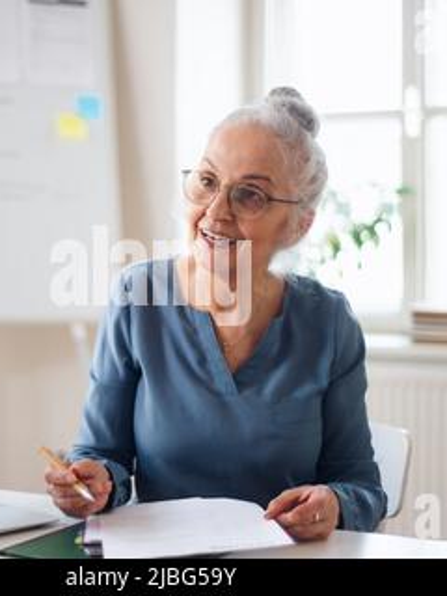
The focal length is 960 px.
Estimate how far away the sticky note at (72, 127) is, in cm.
282.1
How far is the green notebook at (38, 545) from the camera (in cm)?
122.4
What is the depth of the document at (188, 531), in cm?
122.7
